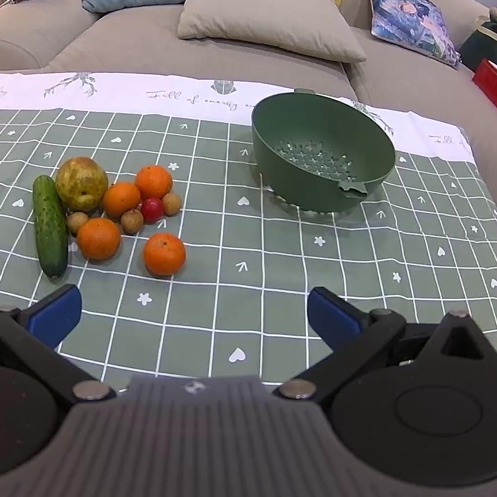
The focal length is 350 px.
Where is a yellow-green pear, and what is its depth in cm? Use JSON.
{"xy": [82, 184], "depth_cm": 37.0}
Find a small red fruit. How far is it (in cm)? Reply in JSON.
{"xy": [152, 209], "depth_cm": 39.5}
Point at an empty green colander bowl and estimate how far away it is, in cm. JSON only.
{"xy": [323, 157], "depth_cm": 51.0}
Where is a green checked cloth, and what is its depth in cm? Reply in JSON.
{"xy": [365, 274], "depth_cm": 36.8}
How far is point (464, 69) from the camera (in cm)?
88.9
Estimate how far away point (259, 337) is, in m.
0.32
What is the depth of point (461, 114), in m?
0.67
